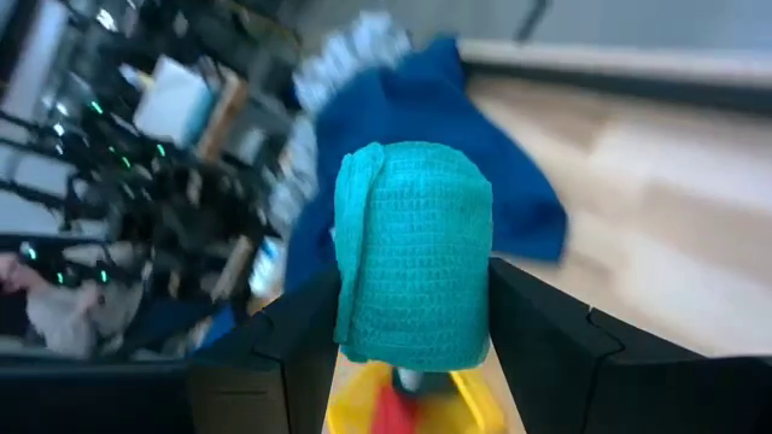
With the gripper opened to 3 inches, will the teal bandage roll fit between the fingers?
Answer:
Yep.
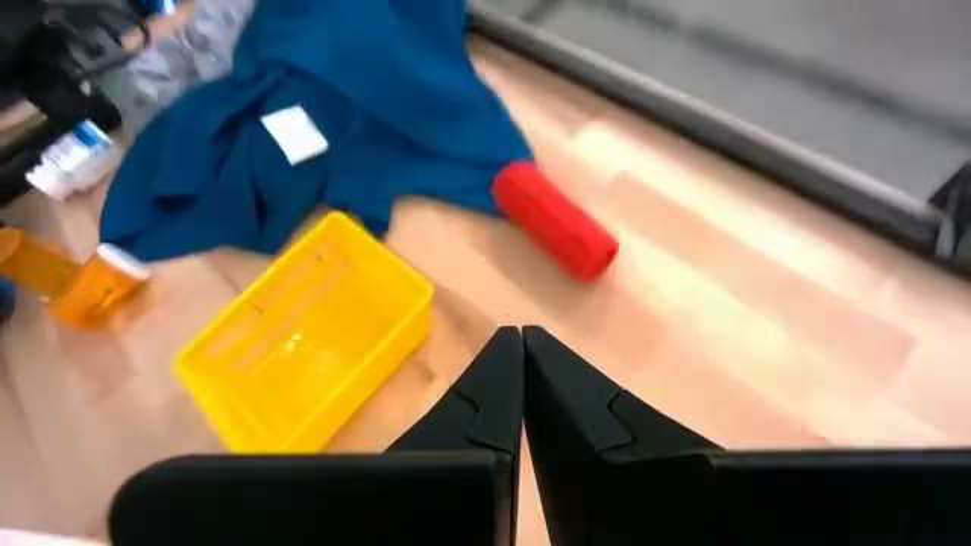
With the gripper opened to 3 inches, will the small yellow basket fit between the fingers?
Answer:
Nope.
